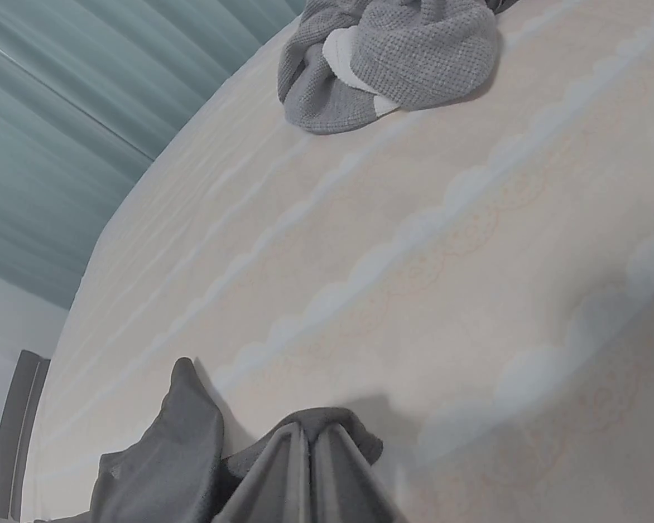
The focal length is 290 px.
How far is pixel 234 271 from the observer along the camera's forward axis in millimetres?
206

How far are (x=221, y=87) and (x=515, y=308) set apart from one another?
3.616ft

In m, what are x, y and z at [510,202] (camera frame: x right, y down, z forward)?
(0.077, -0.025, 0.110)

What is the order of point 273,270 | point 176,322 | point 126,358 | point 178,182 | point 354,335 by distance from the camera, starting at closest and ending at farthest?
point 354,335
point 273,270
point 176,322
point 126,358
point 178,182

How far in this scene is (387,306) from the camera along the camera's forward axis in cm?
12.2

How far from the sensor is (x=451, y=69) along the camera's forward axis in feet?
0.464

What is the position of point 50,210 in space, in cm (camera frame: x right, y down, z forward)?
(-168.8, -34.0, 130.7)

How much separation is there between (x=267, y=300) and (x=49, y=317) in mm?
2759

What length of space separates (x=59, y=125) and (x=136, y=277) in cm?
144.9

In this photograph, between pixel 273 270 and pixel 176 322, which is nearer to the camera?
pixel 273 270

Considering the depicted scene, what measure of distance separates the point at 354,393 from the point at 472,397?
46 mm

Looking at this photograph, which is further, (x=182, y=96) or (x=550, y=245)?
(x=182, y=96)

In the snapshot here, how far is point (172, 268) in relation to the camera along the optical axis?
291 mm

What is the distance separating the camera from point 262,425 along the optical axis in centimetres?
12.7

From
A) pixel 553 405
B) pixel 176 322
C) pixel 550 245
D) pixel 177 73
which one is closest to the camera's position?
pixel 553 405

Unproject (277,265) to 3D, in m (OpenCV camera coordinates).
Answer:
(-0.031, 0.003, 0.179)

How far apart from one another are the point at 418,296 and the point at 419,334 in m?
0.016

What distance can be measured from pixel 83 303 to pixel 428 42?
3.130 ft

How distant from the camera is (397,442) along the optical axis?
0.299 feet

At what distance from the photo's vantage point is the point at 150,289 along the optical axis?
0.308 meters

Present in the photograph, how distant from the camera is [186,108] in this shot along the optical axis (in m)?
1.195

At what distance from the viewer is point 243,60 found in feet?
3.685

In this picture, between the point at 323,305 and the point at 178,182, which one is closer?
the point at 323,305
